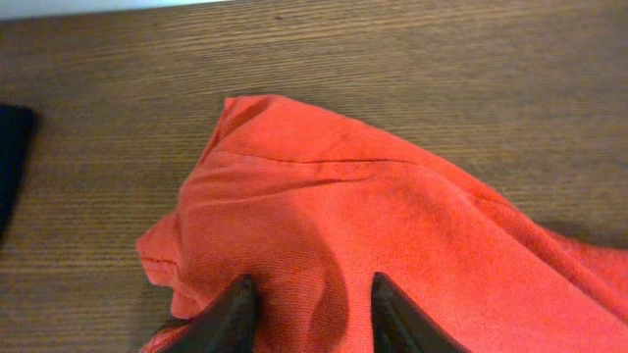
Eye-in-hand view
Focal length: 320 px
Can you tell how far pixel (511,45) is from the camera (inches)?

6.5 in

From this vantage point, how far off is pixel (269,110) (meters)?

0.147 m

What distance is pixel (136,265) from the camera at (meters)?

0.152 m

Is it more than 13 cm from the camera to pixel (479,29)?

yep

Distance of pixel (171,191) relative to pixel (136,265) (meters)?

0.038 m

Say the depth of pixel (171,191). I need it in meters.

0.159 m

